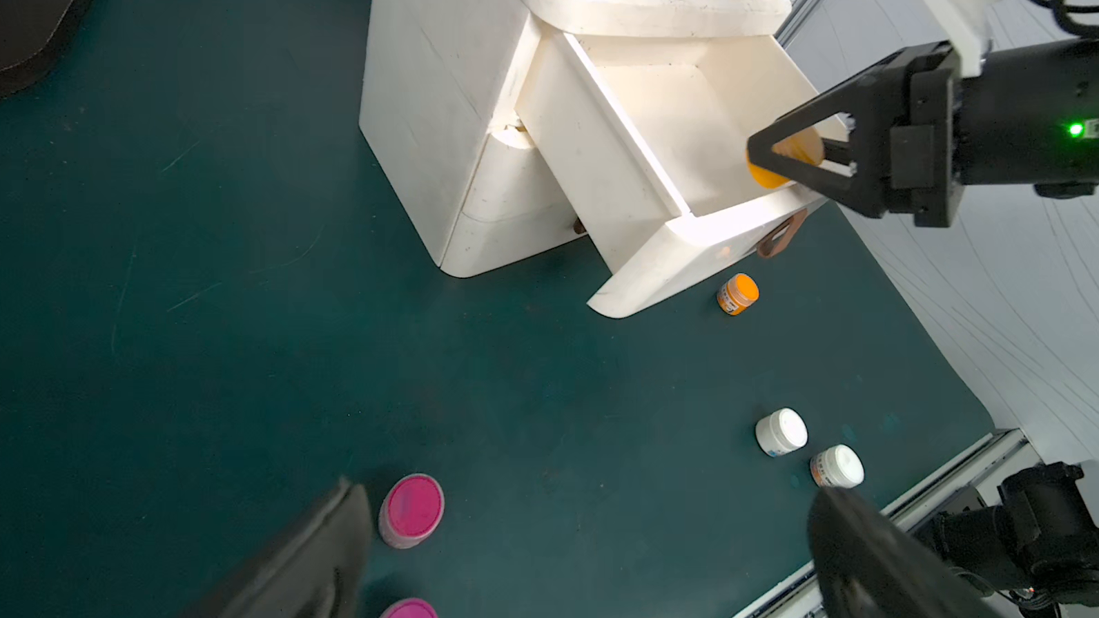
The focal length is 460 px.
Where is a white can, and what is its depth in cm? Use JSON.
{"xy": [834, 468], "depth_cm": 42.7}
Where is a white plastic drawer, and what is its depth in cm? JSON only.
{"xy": [608, 105], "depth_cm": 22.8}
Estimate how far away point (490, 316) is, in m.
0.387
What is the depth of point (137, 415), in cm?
26.0
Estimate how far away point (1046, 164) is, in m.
0.181
